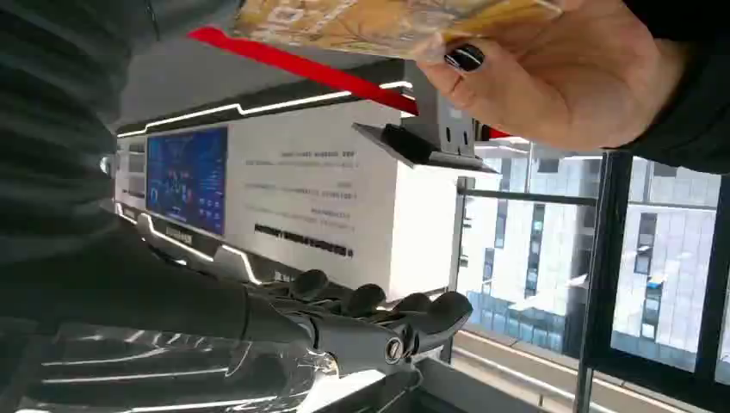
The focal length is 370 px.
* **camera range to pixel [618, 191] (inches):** 113.2
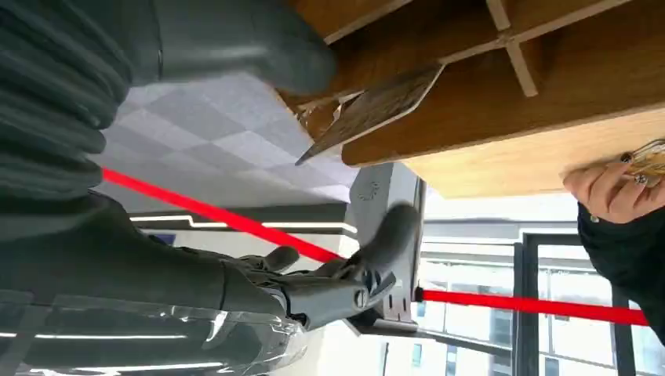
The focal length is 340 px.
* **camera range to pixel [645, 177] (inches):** 14.9
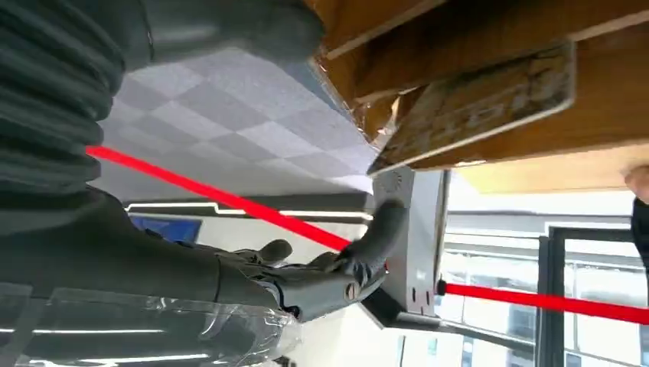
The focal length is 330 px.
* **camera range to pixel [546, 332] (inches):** 108.0
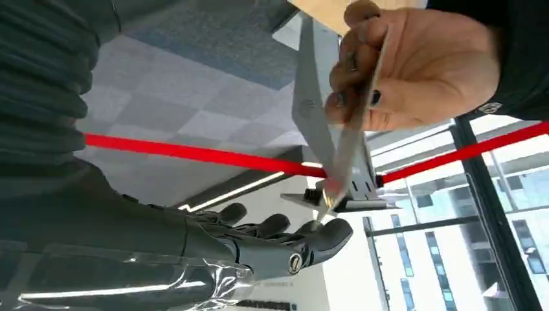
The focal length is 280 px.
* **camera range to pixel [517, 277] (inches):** 96.6
